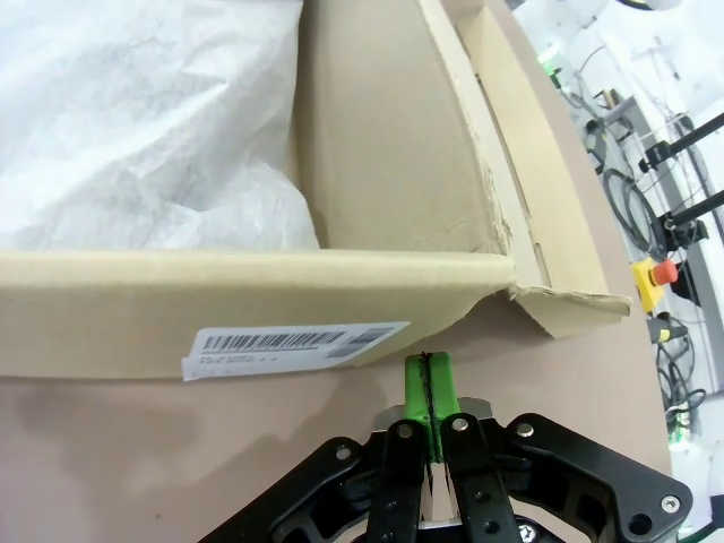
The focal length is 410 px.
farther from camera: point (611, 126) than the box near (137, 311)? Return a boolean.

true

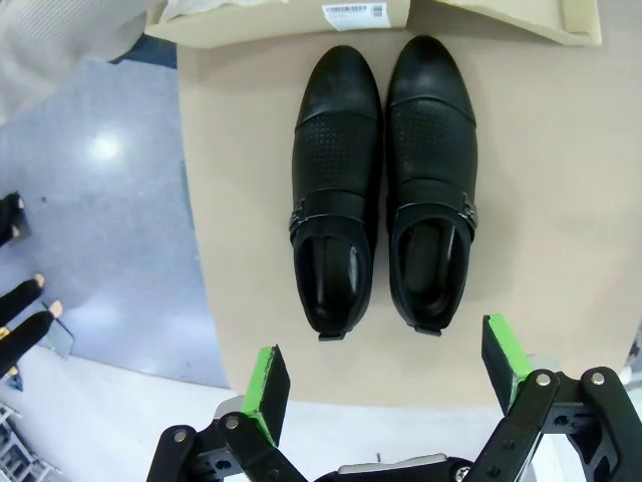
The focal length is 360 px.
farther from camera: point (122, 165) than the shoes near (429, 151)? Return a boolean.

true

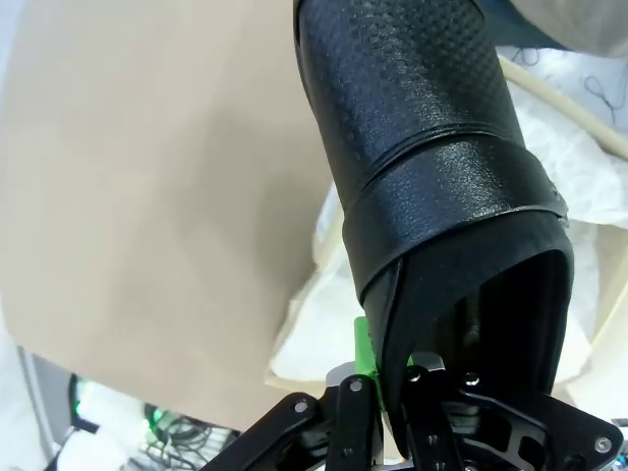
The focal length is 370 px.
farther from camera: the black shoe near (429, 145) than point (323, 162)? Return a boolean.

false

